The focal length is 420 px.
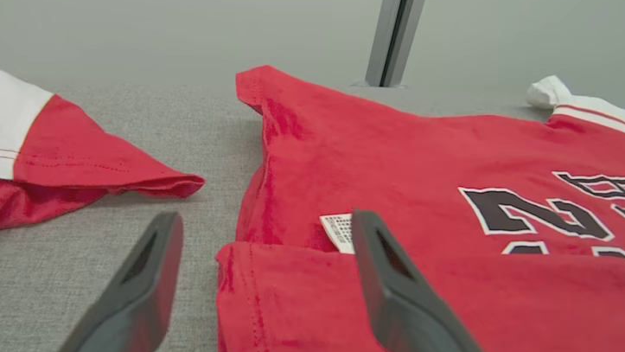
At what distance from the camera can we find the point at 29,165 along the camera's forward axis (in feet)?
0.683

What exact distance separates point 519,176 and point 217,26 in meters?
0.539

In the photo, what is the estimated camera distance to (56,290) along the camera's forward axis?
0.583 ft

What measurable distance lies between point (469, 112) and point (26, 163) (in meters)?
0.351

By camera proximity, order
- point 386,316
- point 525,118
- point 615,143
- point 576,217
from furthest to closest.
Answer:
point 525,118 > point 615,143 > point 576,217 > point 386,316

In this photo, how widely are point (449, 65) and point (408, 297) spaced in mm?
765

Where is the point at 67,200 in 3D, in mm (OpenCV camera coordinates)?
(-131, 13, 217)

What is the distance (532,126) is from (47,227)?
0.352 m

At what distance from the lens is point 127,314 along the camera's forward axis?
0.072m

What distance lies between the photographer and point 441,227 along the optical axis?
9.37 inches

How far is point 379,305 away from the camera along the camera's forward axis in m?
0.082

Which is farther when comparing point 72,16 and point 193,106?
point 72,16

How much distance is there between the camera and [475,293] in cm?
19.8

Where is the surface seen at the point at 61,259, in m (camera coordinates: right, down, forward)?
(-0.120, 0.040, 0.192)

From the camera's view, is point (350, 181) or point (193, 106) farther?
point (193, 106)

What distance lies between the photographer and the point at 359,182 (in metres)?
0.254

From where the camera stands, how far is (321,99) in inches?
11.71

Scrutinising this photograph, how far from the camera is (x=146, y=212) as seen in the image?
0.736 ft

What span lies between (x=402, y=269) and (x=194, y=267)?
0.135 m

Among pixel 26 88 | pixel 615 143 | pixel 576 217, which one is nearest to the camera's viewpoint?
pixel 26 88

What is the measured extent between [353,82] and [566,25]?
374mm

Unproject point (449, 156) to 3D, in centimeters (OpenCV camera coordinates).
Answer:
(9.5, -1.3, 30.4)

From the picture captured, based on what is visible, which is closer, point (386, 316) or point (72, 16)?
point (386, 316)
